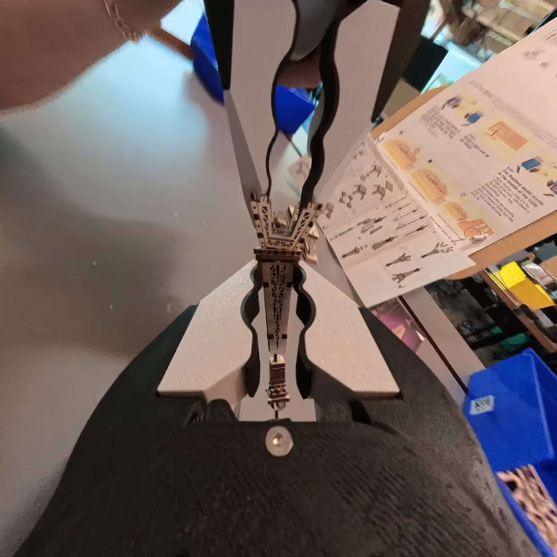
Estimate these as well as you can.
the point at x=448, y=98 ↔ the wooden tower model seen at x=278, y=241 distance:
21.3 inches
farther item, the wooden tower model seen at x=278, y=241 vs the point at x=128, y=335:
The point at x=128, y=335
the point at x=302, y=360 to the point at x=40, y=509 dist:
5.9 inches
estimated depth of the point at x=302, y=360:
2.8 inches
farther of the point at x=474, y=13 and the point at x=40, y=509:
The point at x=474, y=13
